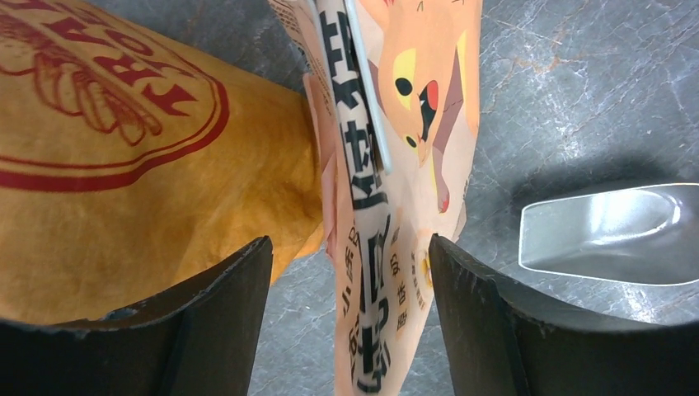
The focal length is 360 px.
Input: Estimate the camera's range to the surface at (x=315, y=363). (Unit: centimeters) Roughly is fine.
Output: Along the camera's viewing axis, the surface at (x=315, y=363) is 38 centimetres out.
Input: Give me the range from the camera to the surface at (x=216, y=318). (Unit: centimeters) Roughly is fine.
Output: The estimated depth of the surface at (x=216, y=318) from the camera is 9 centimetres.
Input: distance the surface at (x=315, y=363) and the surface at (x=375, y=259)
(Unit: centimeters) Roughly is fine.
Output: From the surface at (x=315, y=363) to the surface at (x=375, y=259) it is 32 centimetres.
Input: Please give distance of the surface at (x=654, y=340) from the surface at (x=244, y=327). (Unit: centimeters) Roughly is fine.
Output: A string stretched from the surface at (x=654, y=340) to the surface at (x=244, y=327) would measure 10 centimetres.
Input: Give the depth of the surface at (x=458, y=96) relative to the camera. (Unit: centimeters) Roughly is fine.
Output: Along the camera's viewing axis, the surface at (x=458, y=96) is 20 centimetres out.
